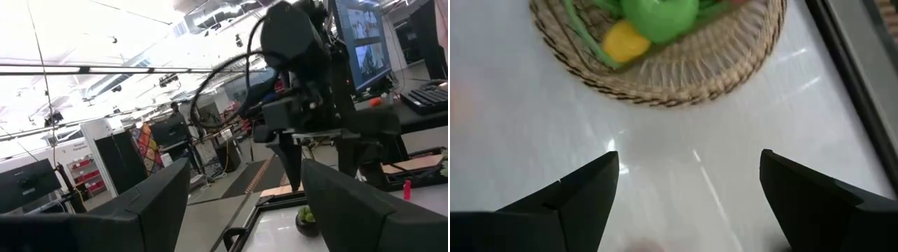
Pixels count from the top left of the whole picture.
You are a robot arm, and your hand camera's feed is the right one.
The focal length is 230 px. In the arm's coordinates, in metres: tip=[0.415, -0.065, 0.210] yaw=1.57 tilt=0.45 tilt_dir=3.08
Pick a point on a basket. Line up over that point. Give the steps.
Basket: at (681, 78)
Going straight down, the gripper lands at: (676, 150)
Offset right in the picture: about 0.006 m
Offset up in the picture: about 0.101 m
Picture right, in the arm's axes = (cos(yaw), sin(yaw)) = (cos(1.57), sin(1.57)) = (0.001, 1.000)
Picture up, in the arm's axes = (-sin(yaw), cos(yaw)) = (-1.000, 0.001)
Move = offset right * picture right + offset up * picture up = 0.006 * (0.001, 1.000) + 0.101 * (-1.000, 0.001) = (-0.101, 0.006) m
Target = tip + move = (0.415, -0.065) + (-0.101, 0.006) = (0.314, -0.059) m
Length of the move = sqrt((-0.101)^2 + 0.006^2) = 0.101 m
Lined up before the move (within 0.02 m)? 0.101 >= 0.02, so no
